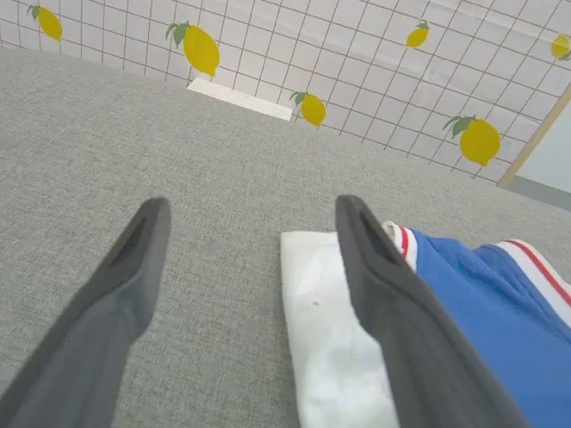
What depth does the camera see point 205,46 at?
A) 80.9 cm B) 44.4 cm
A

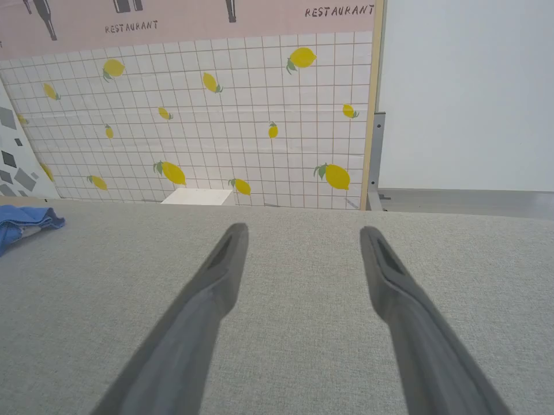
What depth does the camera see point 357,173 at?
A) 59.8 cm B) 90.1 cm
B

